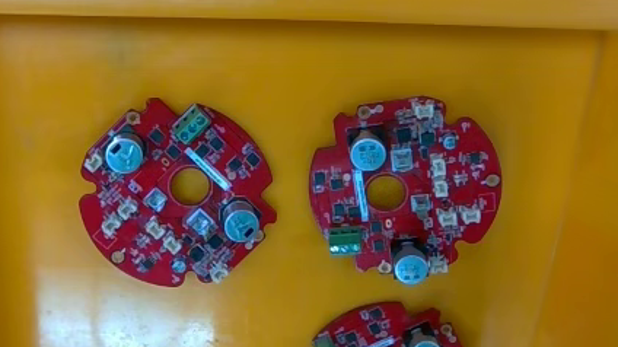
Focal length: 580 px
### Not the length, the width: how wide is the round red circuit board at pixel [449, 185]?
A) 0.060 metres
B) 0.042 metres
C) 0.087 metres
C

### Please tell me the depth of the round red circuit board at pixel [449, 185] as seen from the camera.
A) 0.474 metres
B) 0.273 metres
B

